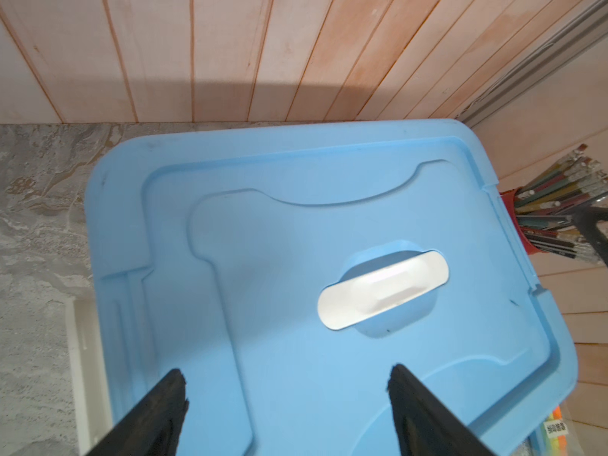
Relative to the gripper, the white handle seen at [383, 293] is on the right.
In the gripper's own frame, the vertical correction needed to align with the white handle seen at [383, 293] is 0.8 inches down.
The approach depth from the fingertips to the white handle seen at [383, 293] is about 2.9 inches.
